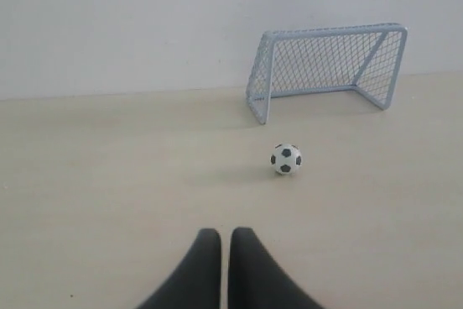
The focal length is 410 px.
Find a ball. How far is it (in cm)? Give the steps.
Location: (286, 159)
Edge pixels: (270, 159), (302, 159)
Apparent size = 302 - 270 = 32 px
Actual size ≈ 3.7 cm
Depth = focal length * actual size / apparent size = 410 * 3.7 / 32 = 47.4 cm
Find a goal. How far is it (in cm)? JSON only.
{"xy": [328, 65], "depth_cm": 67.2}
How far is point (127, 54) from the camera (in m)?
0.633
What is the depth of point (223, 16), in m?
0.624
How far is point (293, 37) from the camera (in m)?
0.521
